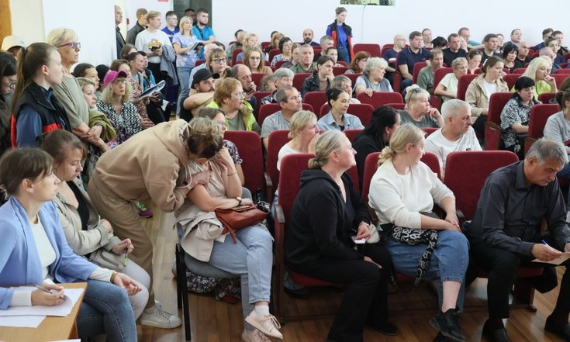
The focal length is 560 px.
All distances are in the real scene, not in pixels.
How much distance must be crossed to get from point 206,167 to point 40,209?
1.07 m

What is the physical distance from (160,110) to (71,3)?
1.33 m

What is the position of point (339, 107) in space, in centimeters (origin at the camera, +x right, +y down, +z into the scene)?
(44, -52, 457)

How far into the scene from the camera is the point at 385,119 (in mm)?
3818

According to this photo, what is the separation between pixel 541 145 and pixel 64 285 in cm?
242

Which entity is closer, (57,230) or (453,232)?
(57,230)

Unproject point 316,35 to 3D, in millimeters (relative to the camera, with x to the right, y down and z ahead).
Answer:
(652, -2852, 11781)

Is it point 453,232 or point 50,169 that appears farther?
point 453,232

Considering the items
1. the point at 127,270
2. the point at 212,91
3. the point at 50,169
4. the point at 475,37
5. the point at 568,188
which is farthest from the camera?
the point at 475,37

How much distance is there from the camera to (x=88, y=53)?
6.18 meters

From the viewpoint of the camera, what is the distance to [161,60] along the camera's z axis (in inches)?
310

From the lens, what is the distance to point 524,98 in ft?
17.4

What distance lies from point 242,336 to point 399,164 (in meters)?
1.29

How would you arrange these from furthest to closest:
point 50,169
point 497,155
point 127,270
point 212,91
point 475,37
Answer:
point 475,37
point 212,91
point 497,155
point 127,270
point 50,169

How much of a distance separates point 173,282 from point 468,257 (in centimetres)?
181

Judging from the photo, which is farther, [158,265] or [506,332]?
[158,265]

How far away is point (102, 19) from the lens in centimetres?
736

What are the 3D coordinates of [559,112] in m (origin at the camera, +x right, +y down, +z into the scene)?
(2.31, -0.50, 4.71)

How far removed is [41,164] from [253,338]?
1403 millimetres

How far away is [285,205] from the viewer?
327 centimetres

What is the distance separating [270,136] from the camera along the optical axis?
398cm

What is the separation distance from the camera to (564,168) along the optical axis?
14.0ft

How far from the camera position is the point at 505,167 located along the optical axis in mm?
3117
